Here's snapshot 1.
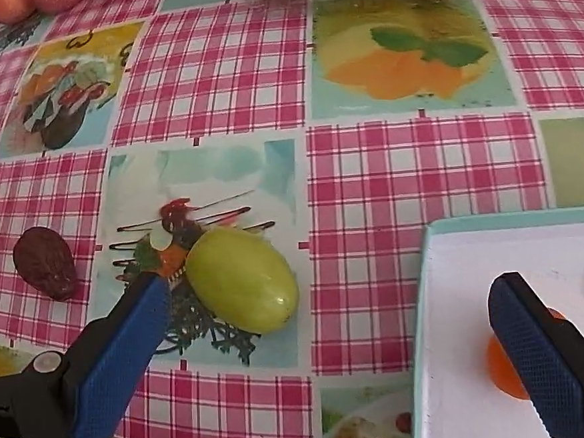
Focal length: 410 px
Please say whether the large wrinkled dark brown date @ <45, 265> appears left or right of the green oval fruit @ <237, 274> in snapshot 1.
Left.

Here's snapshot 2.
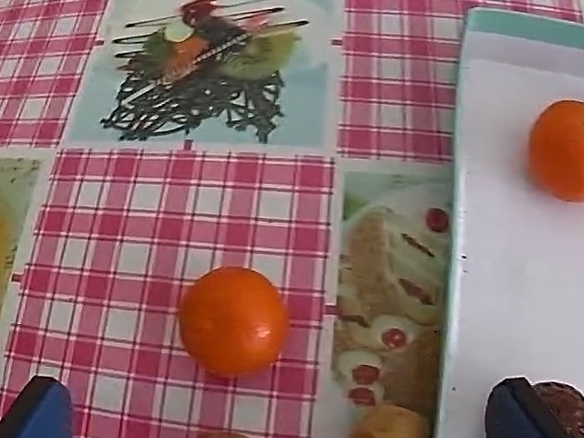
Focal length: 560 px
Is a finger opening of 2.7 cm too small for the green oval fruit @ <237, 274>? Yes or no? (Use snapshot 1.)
Yes.

